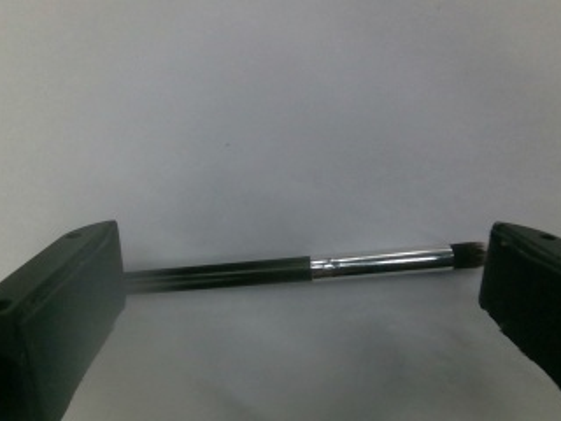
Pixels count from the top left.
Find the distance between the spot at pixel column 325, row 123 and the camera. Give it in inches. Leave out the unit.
4.9

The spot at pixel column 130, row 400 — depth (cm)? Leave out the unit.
12.4

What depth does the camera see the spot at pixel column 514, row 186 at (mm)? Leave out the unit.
119

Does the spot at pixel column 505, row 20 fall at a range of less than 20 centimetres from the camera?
yes

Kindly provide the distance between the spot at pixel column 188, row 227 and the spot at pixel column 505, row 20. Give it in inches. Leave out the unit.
4.7

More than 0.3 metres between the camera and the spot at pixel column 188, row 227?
no

